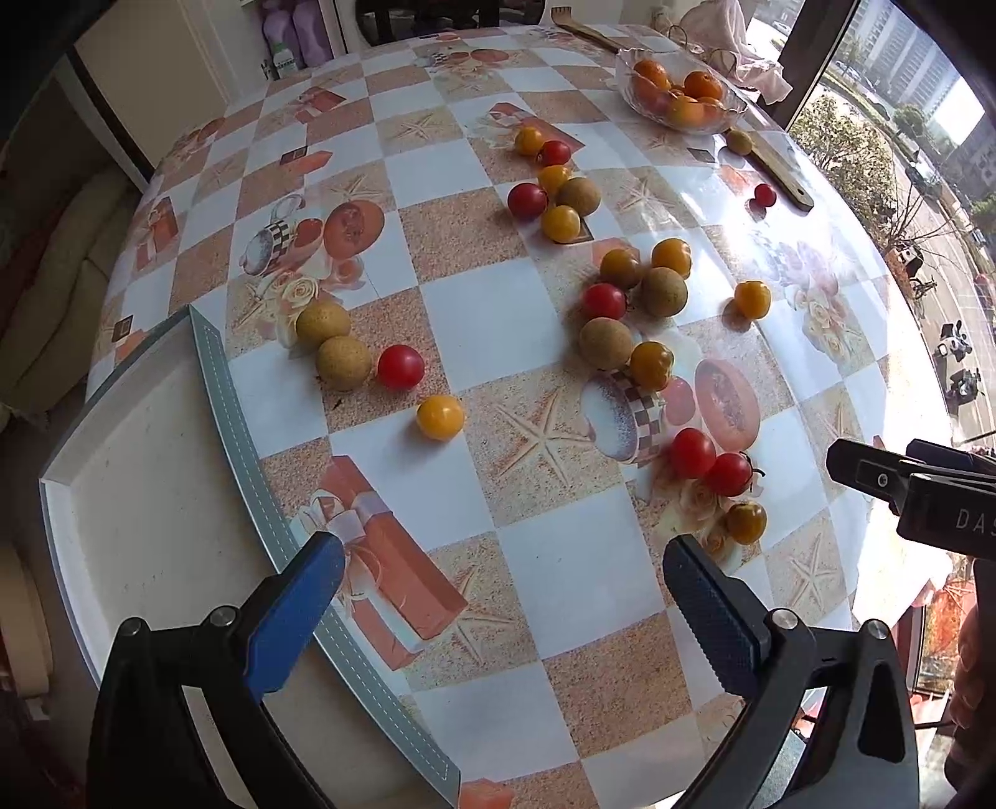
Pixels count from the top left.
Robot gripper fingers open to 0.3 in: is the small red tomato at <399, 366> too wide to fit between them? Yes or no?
Yes.
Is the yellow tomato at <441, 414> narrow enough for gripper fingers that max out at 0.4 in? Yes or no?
No.
